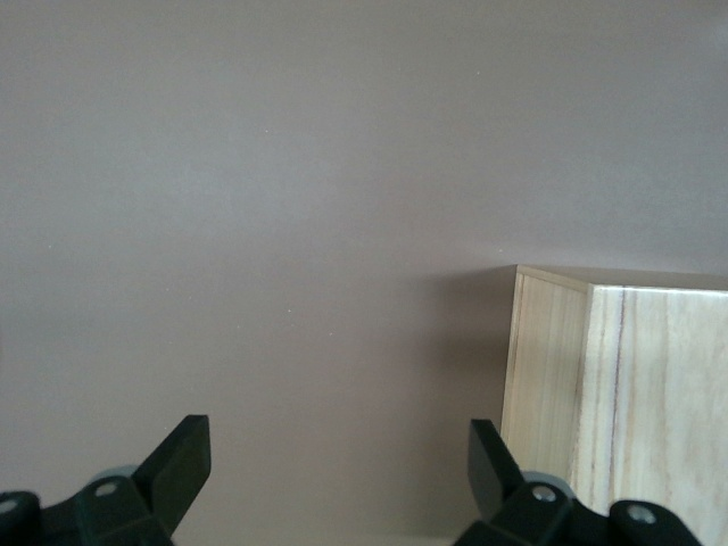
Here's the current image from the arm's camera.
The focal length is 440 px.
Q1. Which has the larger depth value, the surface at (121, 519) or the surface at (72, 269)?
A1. The surface at (72, 269).

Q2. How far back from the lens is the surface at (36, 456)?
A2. 64cm.

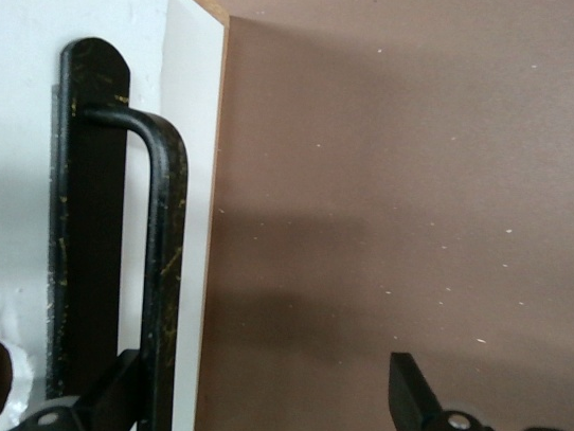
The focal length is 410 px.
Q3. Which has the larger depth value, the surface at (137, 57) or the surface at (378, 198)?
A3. The surface at (378, 198).

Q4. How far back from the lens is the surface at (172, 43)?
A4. 23cm.

